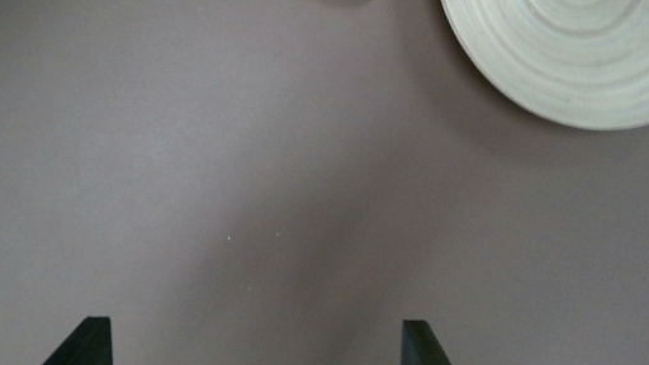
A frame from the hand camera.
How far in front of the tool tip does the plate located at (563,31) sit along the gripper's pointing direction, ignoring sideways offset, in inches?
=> 10.5 inches
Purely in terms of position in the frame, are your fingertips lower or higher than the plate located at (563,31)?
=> lower
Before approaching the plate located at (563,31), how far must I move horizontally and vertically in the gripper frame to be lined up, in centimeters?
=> right: 24.4 centimeters, then up: 13.6 centimeters
